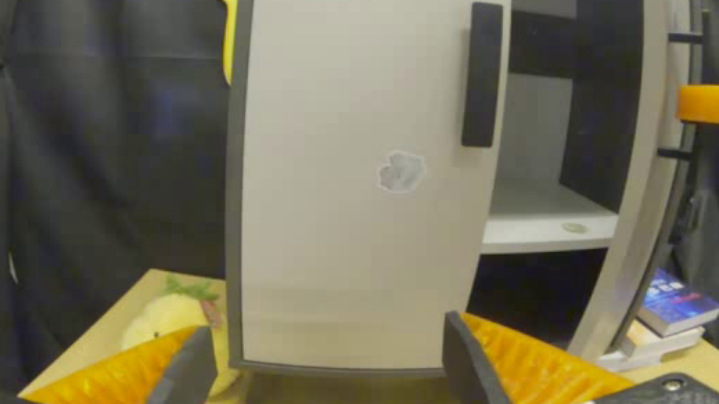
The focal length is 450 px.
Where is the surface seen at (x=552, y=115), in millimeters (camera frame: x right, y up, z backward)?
(345, 158, -723)

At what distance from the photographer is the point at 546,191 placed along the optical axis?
72.1cm

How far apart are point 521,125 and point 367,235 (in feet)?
1.386

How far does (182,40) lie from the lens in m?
0.855

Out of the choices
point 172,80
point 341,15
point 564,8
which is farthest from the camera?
point 172,80

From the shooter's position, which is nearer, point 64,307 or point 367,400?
point 367,400

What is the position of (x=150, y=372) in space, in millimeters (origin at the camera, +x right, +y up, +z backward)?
(-62, -65, -119)

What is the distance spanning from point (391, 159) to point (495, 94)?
0.409 ft

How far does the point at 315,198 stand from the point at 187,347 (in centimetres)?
31.8

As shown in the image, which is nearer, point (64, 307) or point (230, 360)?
point (230, 360)

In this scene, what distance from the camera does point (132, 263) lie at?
106.5 cm

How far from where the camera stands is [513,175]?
771mm

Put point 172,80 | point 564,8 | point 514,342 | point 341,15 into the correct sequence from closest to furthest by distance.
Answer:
point 514,342
point 341,15
point 564,8
point 172,80

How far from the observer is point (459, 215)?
463 mm

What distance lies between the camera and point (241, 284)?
48.2 centimetres

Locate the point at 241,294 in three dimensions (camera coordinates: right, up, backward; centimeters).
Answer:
(-13.0, -12.4, -48.7)

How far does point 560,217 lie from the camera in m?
0.578

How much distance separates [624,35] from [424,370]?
0.598 m

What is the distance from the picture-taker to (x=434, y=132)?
1.405 feet

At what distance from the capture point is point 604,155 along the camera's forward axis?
626mm

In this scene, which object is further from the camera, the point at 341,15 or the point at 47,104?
the point at 47,104

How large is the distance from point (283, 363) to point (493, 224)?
0.328 m

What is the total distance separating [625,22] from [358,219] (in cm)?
50.0
